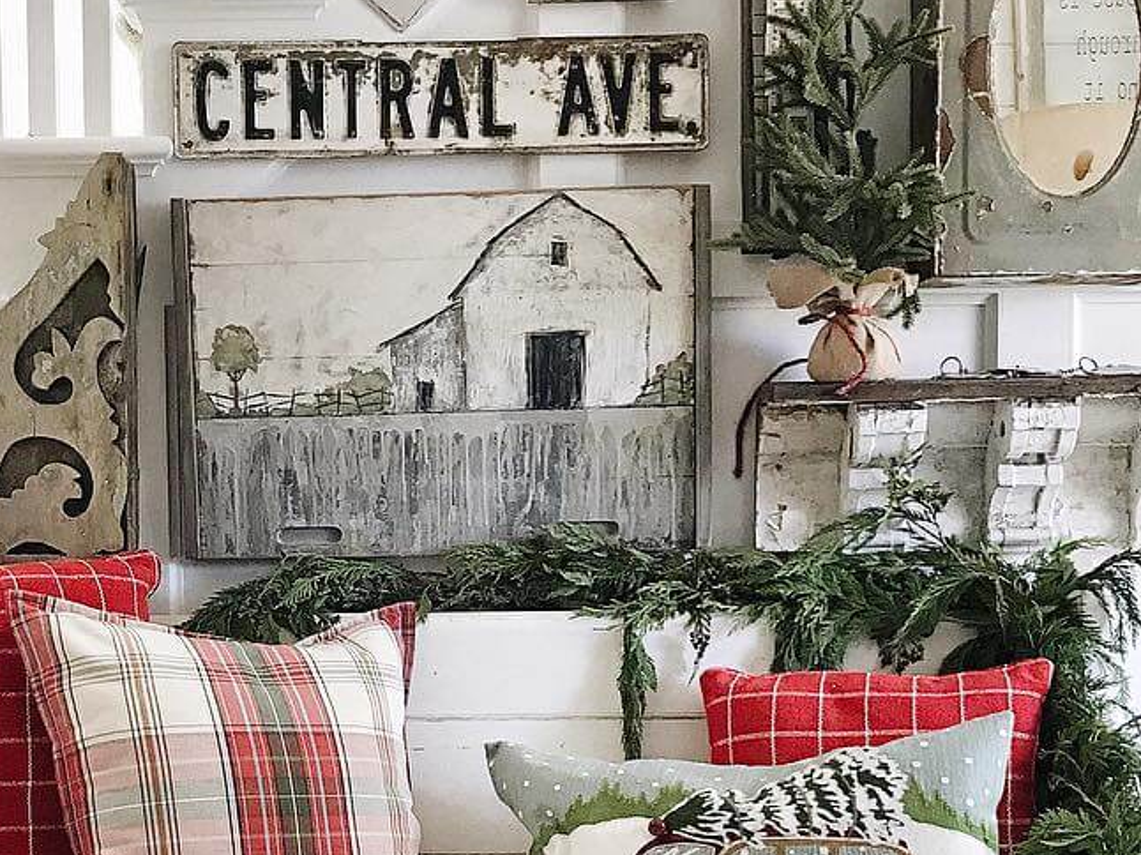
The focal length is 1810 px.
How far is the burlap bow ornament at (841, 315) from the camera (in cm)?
269.3
